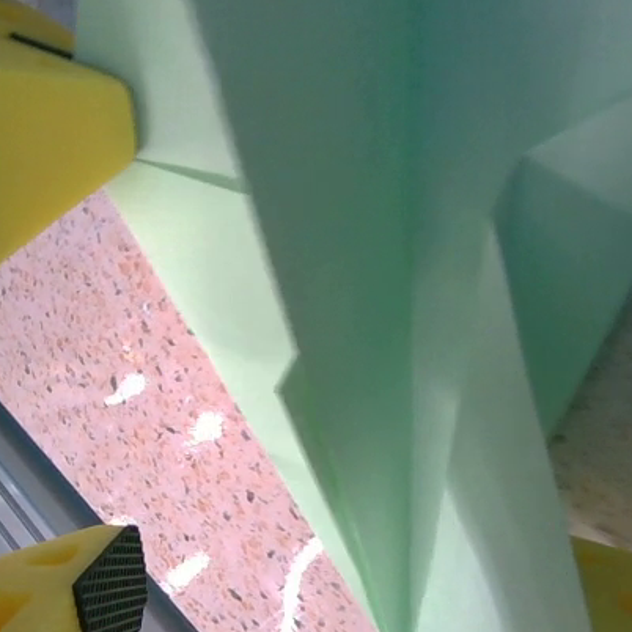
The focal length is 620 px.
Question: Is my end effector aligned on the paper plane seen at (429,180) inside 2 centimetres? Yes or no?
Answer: no

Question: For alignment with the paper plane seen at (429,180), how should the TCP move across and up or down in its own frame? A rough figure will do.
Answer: right: 2 centimetres; up: 5 centimetres

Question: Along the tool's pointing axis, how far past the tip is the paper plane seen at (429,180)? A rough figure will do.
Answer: 3 centimetres

